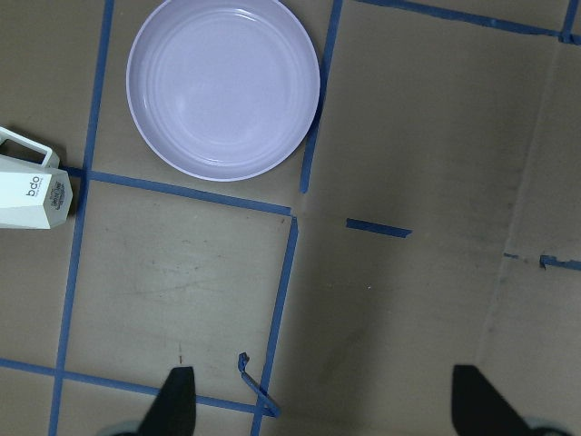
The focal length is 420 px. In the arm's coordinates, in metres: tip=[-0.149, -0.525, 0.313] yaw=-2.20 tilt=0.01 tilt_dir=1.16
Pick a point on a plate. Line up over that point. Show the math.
Plate: at (222, 77)
Where the gripper would land: (306, 240)
Gap right in the image ≈ -0.089 m
Gap up in the image ≈ 0.179 m
Image right, in the arm's axes = (cos(yaw), sin(yaw)) = (cos(-2.20), sin(-2.20)) = (-0.589, -0.808)
Image up, in the arm's axes = (-sin(yaw), cos(yaw)) = (0.808, -0.589)
Move = gap right * image right + gap up * image up = -0.089 * (-0.589, -0.808) + 0.179 * (0.808, -0.589) = (0.197, -0.034) m
New position = tip + move = (-0.149, -0.525) + (0.197, -0.034) = (0.048, -0.559) m
Distance to move = sqrt(0.197^2 + (-0.034)^2) = 0.200 m
Lined up before moving (within 0.02 m)? 0.200 >= 0.02, so no
